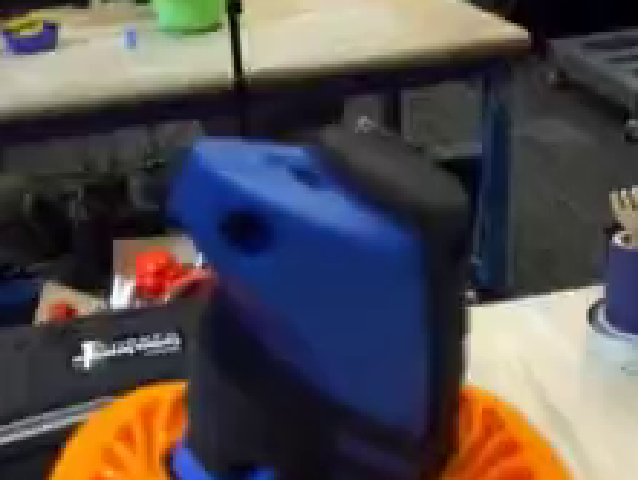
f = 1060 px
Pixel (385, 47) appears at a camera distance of 2.2 metres.
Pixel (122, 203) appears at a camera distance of 2.9 metres.
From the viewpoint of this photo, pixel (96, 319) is 1.0 metres away.
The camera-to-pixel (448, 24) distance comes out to 2.3 metres.
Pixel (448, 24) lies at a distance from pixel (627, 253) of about 1.5 metres.
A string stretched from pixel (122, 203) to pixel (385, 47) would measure 1.1 metres.
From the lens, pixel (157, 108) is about 2.1 metres away.
